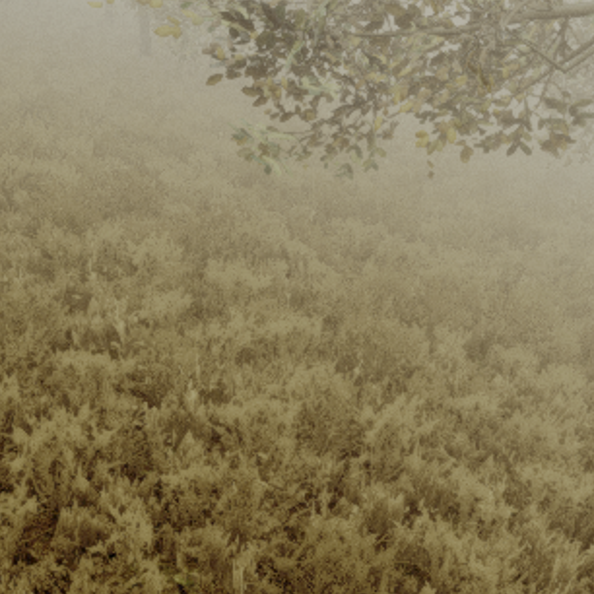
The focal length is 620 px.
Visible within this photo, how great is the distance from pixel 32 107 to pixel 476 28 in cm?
951

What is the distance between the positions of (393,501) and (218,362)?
78.1 inches

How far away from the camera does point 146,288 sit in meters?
5.90

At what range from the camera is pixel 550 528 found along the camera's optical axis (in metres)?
4.29

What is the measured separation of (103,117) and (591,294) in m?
9.95

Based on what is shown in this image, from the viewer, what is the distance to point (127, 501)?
12.1ft

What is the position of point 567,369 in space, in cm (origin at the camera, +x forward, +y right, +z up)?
(571, 256, -70)

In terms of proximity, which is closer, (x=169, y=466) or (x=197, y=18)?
(x=169, y=466)

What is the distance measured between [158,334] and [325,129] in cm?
995

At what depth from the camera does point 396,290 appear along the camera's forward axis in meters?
6.82

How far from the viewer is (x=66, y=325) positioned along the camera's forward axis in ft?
17.7

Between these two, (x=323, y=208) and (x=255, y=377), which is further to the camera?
(x=323, y=208)

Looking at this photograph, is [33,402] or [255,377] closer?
[33,402]

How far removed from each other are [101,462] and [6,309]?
162 cm

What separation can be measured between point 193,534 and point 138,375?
1585 mm

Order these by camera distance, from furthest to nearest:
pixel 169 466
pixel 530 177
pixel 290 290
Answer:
pixel 530 177 → pixel 290 290 → pixel 169 466

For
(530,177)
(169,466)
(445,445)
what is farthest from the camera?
(530,177)

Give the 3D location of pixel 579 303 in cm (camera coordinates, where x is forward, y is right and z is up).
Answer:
(780, 361, -11)

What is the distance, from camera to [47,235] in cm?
639

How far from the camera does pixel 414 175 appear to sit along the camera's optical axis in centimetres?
1118

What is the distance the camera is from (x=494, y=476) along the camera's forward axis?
4.44 m

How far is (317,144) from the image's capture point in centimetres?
706

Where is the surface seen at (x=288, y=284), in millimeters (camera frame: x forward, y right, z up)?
(6967, -85, 104)
